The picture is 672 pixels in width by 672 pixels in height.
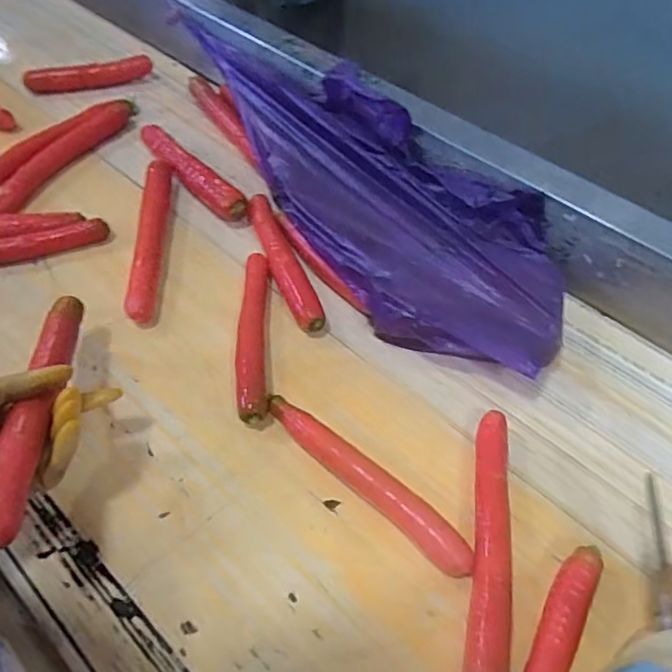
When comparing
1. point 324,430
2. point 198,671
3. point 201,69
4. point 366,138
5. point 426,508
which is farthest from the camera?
point 201,69

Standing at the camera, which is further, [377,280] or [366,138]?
[366,138]

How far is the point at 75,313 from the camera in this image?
617 millimetres

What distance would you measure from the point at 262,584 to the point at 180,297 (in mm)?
375

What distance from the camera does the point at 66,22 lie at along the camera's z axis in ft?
3.91

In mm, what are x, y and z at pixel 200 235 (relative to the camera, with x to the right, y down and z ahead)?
(-191, -142, 800)

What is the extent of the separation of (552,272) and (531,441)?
0.710 ft

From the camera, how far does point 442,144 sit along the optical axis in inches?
30.20

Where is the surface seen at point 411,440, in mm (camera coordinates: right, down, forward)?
(82, 112, 609)

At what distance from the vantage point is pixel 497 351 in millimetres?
618

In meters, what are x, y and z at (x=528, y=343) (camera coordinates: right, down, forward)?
(0.210, 0.008, 0.620)

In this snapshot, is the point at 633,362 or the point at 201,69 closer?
the point at 633,362

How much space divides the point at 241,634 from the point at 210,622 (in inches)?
1.15

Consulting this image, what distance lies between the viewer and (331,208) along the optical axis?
0.77 meters

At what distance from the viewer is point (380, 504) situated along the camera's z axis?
53.5cm

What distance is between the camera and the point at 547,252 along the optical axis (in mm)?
730

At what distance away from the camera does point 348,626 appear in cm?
49.5

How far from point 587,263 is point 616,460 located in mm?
242

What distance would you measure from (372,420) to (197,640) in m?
0.27

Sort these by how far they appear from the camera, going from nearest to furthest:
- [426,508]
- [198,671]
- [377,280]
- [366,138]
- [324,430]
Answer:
[198,671], [426,508], [324,430], [377,280], [366,138]

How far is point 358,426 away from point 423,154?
387 millimetres

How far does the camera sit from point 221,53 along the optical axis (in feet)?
3.07
